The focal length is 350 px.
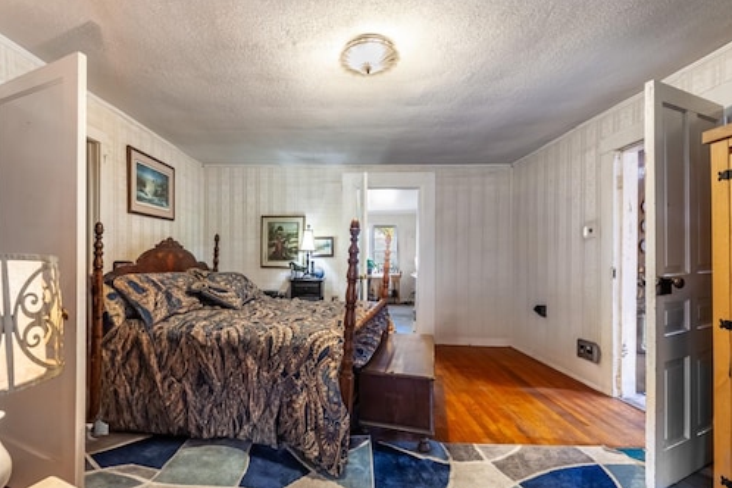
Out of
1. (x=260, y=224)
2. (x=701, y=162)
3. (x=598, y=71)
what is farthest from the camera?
(x=260, y=224)

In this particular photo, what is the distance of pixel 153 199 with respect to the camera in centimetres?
336

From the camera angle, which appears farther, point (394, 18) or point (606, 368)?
point (606, 368)

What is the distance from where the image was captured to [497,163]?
485cm

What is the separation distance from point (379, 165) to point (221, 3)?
3146mm

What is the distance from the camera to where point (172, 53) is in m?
2.04

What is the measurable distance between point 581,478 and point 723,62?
2541 millimetres

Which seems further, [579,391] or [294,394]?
[579,391]

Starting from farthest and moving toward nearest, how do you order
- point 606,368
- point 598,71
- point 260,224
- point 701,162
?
point 260,224 → point 606,368 → point 598,71 → point 701,162

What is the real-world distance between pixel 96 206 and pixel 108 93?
88 centimetres

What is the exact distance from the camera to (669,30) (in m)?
2.15

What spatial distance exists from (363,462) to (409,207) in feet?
23.5

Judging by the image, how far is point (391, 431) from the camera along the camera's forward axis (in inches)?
84.3

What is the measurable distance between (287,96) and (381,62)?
0.85 metres

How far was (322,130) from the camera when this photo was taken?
344 centimetres

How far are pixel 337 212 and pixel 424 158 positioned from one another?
1.28 meters

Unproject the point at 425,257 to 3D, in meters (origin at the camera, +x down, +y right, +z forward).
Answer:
(0.20, 0.74, 4.75)

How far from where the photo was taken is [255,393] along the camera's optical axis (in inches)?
78.3

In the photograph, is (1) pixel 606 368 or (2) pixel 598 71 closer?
(2) pixel 598 71

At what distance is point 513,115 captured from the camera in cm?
326

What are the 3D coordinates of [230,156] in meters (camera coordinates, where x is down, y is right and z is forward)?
(-1.07, -1.70, 4.19)

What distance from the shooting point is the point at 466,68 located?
7.96ft

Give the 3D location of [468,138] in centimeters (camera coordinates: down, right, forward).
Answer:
(-108, 102, 385)
